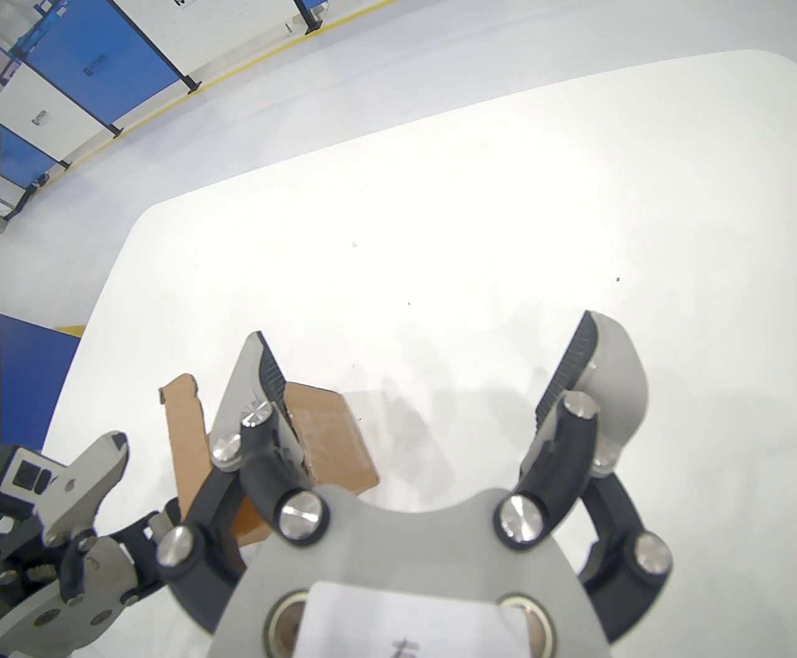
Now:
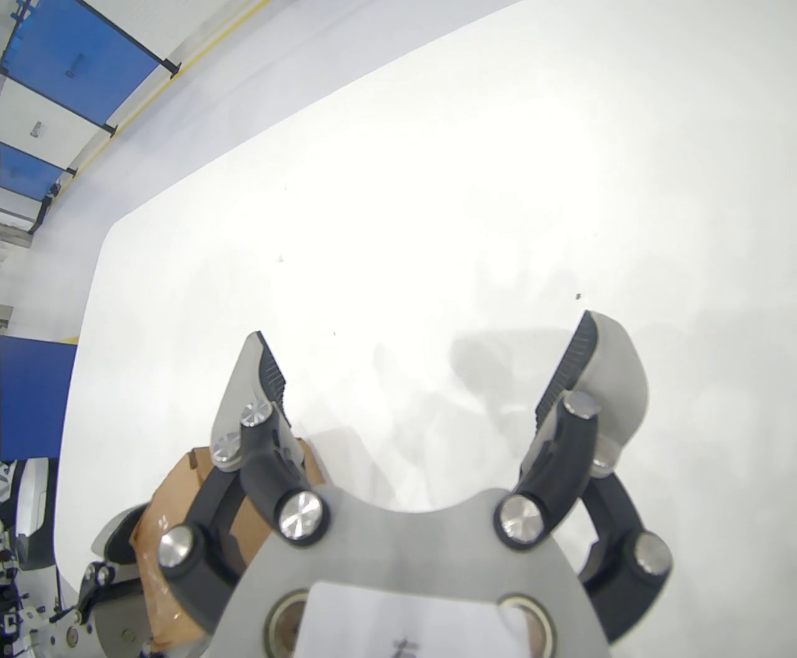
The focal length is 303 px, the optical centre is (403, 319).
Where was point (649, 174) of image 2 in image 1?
[668, 205]
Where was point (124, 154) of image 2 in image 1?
[125, 157]
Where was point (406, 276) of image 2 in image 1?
[479, 262]
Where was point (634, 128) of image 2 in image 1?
[655, 175]
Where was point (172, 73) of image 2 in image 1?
[190, 90]
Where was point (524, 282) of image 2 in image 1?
[580, 270]
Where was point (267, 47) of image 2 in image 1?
[290, 83]
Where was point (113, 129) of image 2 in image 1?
[118, 131]
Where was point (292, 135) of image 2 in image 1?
[367, 150]
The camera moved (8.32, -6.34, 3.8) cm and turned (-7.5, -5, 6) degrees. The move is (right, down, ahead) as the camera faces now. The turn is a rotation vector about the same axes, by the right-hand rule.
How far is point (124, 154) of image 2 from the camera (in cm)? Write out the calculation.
Match in image 1: (125, 157)
Lens distortion: too large to triangulate
Depth by eye ≈ 285.7 cm
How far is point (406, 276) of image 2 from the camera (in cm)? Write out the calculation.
Match in image 1: (479, 262)
Lens distortion: small
With the camera's turn undone = (479, 262) rotated by (7.5, 5, -6) degrees = (502, 208)
Parallax in x = 502 - 406 = 96 px
Pixels from centre = 502 - 403 = 99 px
Depth = (focal length * move right - pixels from centre * move ahead) / parallax = (303 * 8.32 - 99 * 3.8) / 96 = (2520.96 - 376.2) / 96 = 2144.76 / 96 = 22.3 cm
